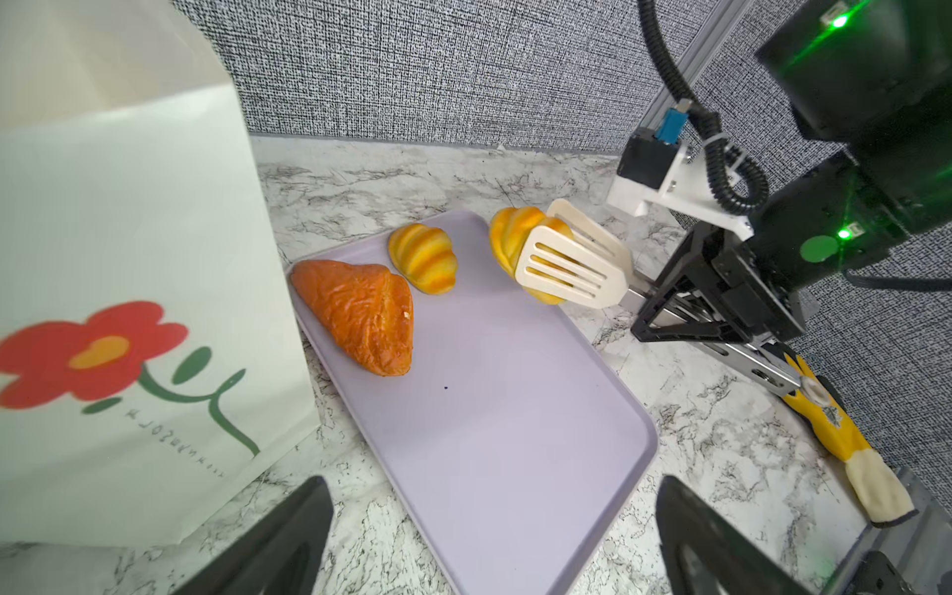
Q1. how far do I still have to push forward to be even with the yellow roll
Use a full sentence.
A1. Along where the gripper points, the separation between its tips and the yellow roll is 22.0 cm.

Q2. What lateral offset separates the lilac tray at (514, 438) from the gripper's fingertips? Use a full sentence.
A2. The lateral move that lines the hand up with the lilac tray is 2.8 cm right.

Q3. Is the yellow roll on the gripper's line, within 5 cm?
A3. yes

